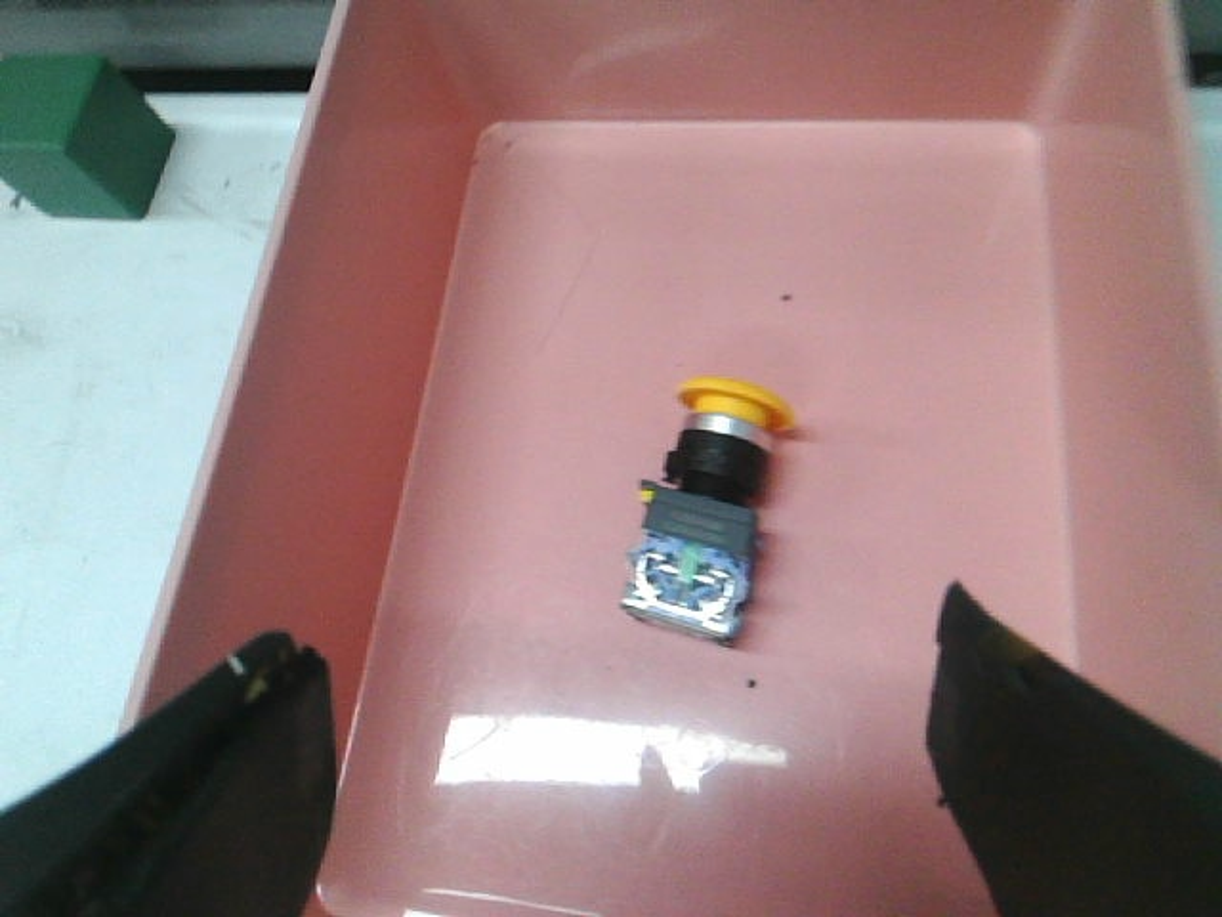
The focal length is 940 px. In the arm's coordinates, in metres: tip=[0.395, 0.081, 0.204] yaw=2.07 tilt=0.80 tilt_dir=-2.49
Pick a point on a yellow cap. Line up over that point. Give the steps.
Yellow cap: at (739, 400)
Going straight down, the gripper lands at: (727, 795)
Error right in the image ≈ 0.014 m
Error up in the image ≈ 0.111 m
Image right, in the arm's axes = (cos(yaw), sin(yaw)) = (cos(2.07), sin(2.07)) = (-0.479, 0.878)
Image up, in the arm's axes = (-sin(yaw), cos(yaw)) = (-0.878, -0.479)
Move = error right × image right + error up × image up = 0.014 × (-0.479, 0.878) + 0.111 × (-0.878, -0.479) = (-0.104, -0.041) m
New position = tip + move = (0.395, 0.081) + (-0.104, -0.041) = (0.291, 0.040) m
Distance to move = √((-0.104)² + (-0.041)²) = 0.112 m
Already lined up (within 0.02 m)? 0.112 ≥ 0.02, so no
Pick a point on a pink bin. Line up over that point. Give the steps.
Pink bin: at (905, 214)
Going straight down, the gripper lands at: (727, 795)
Error right in the image ≈ 0.078 m
Error up in the image ≈ 0.193 m
Image right, in the arm's axes = (cos(yaw), sin(yaw)) = (cos(2.07), sin(2.07)) = (-0.479, 0.878)
Image up, in the arm's axes = (-sin(yaw), cos(yaw)) = (-0.878, -0.479)
Move = error right × image right + error up × image up = 0.078 × (-0.479, 0.878) + 0.193 × (-0.878, -0.479) = (-0.207, -0.024) m
New position = tip + move = (0.395, 0.081) + (-0.207, -0.024) = (0.188, 0.057) m
Distance to move = √((-0.207)² + (-0.024)²) = 0.208 m
Already lined up (within 0.02 m)? 0.208 ≥ 0.02, so no
